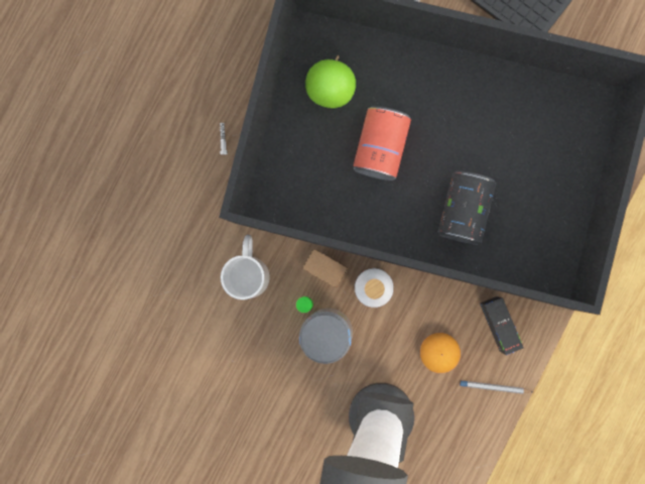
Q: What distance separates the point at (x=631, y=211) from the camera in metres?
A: 2.18
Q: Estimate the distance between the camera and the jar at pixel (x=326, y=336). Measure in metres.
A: 1.39
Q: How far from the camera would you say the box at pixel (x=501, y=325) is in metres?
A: 1.46
